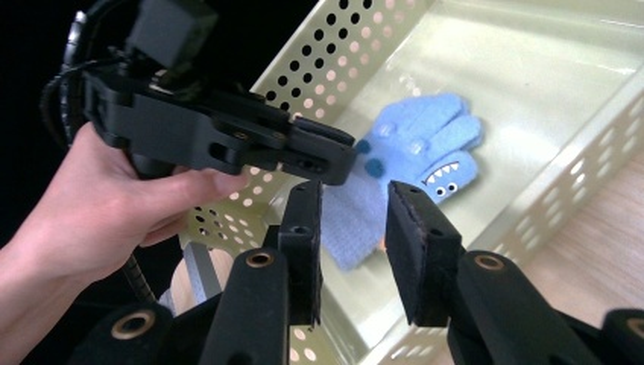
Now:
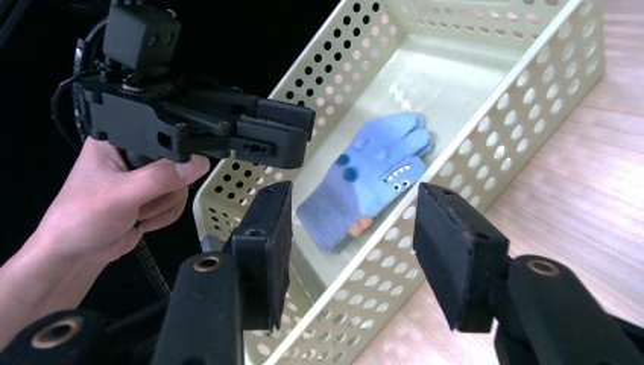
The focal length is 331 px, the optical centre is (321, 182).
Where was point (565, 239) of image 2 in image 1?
out of view
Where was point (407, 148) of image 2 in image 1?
[452, 139]
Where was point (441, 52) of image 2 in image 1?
[486, 18]
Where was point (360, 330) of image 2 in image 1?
out of view
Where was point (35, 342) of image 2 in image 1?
on the gripper
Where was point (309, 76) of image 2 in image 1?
[320, 44]
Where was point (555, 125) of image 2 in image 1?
out of view
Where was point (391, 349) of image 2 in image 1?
out of view
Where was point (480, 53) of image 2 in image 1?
[543, 20]
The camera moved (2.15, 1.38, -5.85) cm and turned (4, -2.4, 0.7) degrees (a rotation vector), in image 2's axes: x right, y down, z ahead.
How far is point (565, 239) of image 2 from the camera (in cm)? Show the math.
Match in image 1: out of view, so can't triangulate
Depth by eye ≈ 18.5 cm
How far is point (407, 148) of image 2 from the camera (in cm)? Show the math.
Match in image 1: (452, 139)
Lens distortion: small
With the camera's turn undone = (452, 139) rotated by (-4, 2.4, -0.7) degrees = (467, 160)
Parallax in x = 467 - 407 = 60 px
Pixels from centre = 467 - 321 = 146 px
Depth = (focal length × move right - pixels from centre × move ahead) / parallax = (331 × 2.15 - 146 × (-5.85)) / 60 = (711.65 - (-854.1)) / 60 = 1565.75 / 60 = 26.1 cm
